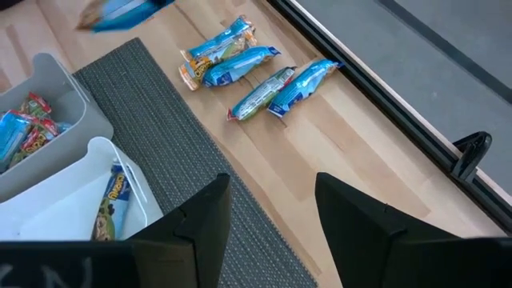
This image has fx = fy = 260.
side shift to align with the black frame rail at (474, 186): 26.9 cm to the right
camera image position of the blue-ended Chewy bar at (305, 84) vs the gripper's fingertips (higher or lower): higher
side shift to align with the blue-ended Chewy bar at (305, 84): 6.4 cm to the right
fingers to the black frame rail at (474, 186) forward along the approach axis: 19.3 cm
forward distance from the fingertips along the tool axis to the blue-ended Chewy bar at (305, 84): 29.5 cm
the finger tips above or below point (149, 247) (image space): above
